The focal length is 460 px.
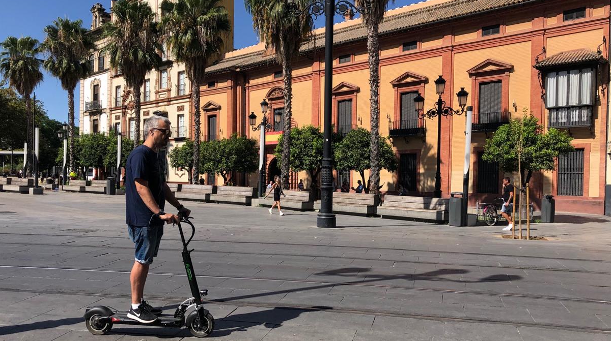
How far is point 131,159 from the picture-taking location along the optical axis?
12.8 feet

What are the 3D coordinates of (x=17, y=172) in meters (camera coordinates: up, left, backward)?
(-0.29, 41.35, -66.84)

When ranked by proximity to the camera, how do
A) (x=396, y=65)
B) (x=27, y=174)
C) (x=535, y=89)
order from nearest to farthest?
1. (x=535, y=89)
2. (x=396, y=65)
3. (x=27, y=174)

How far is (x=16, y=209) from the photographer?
17.8m

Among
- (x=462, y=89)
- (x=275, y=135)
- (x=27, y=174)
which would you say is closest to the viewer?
(x=462, y=89)

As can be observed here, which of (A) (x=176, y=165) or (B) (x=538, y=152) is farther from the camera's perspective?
(A) (x=176, y=165)

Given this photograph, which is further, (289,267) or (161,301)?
(289,267)

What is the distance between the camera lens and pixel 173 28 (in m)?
28.6

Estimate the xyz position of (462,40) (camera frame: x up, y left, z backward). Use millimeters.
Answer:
(6868, -8249, -24404)

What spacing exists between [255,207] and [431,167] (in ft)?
32.6

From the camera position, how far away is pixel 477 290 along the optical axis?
5.79 meters

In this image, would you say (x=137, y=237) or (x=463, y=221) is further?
(x=463, y=221)

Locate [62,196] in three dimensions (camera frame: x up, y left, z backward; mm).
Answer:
(-1490, 13686, -26233)

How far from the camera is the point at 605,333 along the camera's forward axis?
14.0 feet

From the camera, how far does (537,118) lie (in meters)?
21.0

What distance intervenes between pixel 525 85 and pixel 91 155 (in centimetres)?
3506

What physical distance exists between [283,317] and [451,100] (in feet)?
73.7

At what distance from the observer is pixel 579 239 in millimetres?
11918

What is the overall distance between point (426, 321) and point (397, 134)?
22.5 m

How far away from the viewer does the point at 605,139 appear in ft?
66.9

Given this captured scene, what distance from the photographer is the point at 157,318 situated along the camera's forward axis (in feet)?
12.8

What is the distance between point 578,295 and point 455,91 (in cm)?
2037

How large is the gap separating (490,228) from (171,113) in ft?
107
